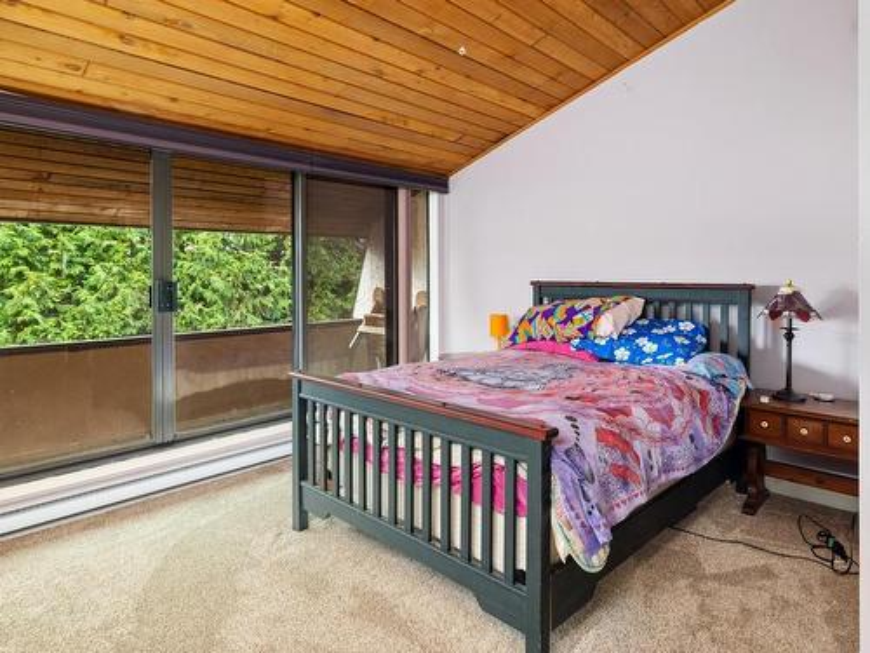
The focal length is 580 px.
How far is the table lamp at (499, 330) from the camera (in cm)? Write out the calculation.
Endpoints: (498, 313), (498, 348)
Actual size ≈ 26.2 cm
Size in pixels = 348 - 313 = 35 px
Distance from the camera = focal length * actual size / size in pixels = 580 * 26.2 / 35 = 434.2 cm
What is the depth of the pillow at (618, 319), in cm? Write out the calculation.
Endpoints: (594, 335), (641, 297)
Actual size ≈ 34.7 cm
Size in pixels = sqrt((641 - 594)^2 + (335 - 297)^2) = 60 px
Distance from the camera = focal length * actual size / size in pixels = 580 * 34.7 / 60 = 335.4 cm
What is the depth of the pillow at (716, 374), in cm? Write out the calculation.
Endpoints: (695, 356), (751, 386)
Actual size ≈ 32.3 cm
Size in pixels = sqrt((751 - 695)^2 + (386 - 356)^2) = 64 px
Distance from the camera = focal length * actual size / size in pixels = 580 * 32.3 / 64 = 292.7 cm
